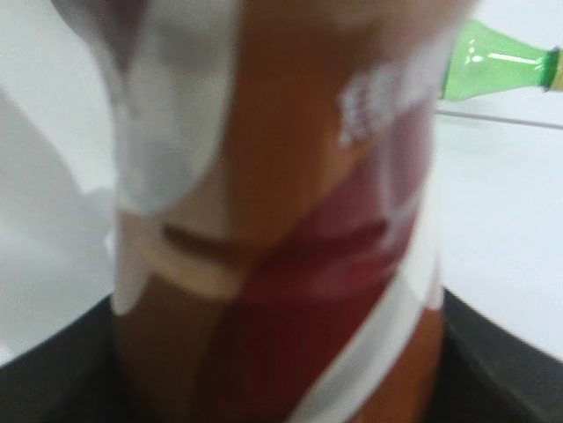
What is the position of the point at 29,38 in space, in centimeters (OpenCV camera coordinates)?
(-9.0, -5.5, 15.3)

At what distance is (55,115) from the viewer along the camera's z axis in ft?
0.55

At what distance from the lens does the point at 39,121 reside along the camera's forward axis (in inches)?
6.40

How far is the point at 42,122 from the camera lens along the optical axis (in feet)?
0.54

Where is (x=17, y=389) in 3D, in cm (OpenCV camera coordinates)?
(-3.8, 2.8, 6.2)

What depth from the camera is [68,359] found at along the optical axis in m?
0.07

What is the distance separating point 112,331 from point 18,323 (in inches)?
4.46

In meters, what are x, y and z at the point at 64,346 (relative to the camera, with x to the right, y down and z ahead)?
(-0.038, 0.026, 0.075)

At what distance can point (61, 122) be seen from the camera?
0.559 feet

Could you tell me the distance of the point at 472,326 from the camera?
0.269 ft

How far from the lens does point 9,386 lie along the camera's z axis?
2.47 inches

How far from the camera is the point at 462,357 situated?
7.2 cm

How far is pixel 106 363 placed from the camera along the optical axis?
70 mm

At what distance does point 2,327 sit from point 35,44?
10.4 centimetres
